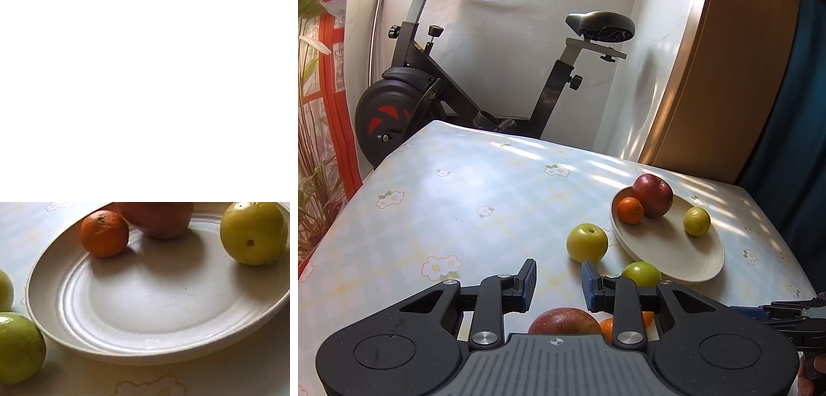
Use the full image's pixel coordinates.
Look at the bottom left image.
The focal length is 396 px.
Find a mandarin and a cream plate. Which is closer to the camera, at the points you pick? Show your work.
Mandarin: at (105, 233), depth ≈ 29.2 cm
Cream plate: at (150, 314), depth ≈ 25.5 cm
Depths: 25.5 < 29.2
Closer: cream plate
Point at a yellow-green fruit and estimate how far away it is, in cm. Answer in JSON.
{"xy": [254, 230], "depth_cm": 23.1}
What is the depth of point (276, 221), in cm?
22.8
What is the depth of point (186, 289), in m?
0.261
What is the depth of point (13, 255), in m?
0.371
